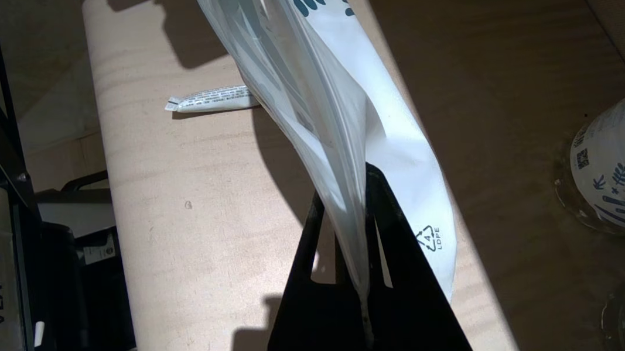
For the log: distance between the tube at (x=214, y=97) and point (x=488, y=348) (mm)?
218 millimeters

Does the tube at (x=214, y=97) fall at a range of less than 300 millimeters from the camera? (Y/N)
Y

How far from the camera would you say point (x=527, y=58) is (mm)?
258 millimeters

which is deeper point (x=488, y=348) or point (x=94, y=41)
point (x=94, y=41)

Camera-to-point (x=493, y=3) range (mm)?
272 millimeters

What's the camera-distance offset of point (x=40, y=96) beyond point (x=221, y=212) (mm)?
919 millimeters

Say the depth of point (x=521, y=302). Measure in mm.
209 millimeters

